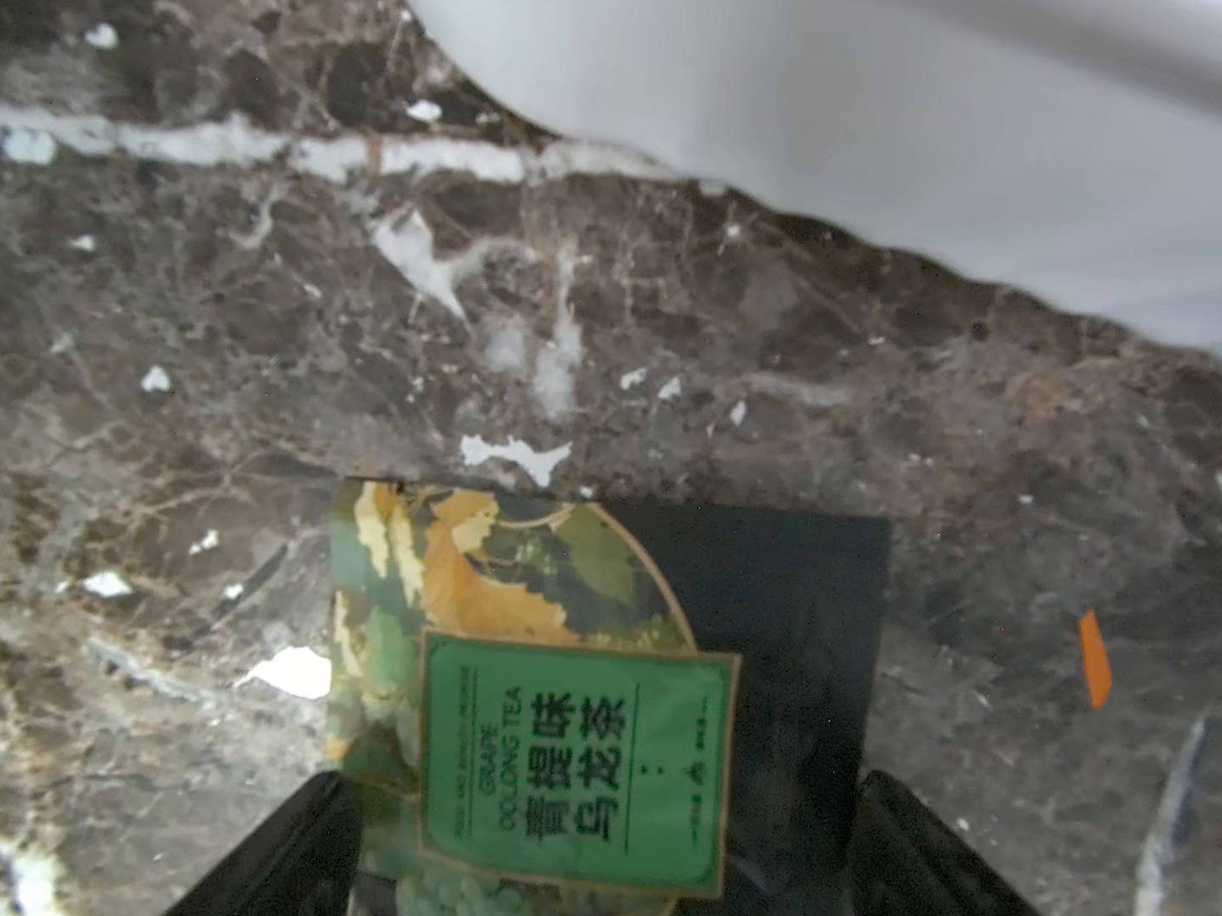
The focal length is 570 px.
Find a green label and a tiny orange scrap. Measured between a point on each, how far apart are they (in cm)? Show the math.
Green label: at (577, 748), depth ≈ 8.9 cm
Tiny orange scrap: at (1099, 674), depth ≈ 9.6 cm
Offset in the image plane ≈ 8.9 cm
Depth offset = 9.6 - 8.9 = 0.7 cm
Straight-line distance = sqrt(offset in the image plane^2 + depth offset^2) = sqrt(8.9^2 + 0.7^2) = 8.9 cm
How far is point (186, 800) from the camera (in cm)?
9.7
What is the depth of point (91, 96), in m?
0.093
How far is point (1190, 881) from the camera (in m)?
0.097
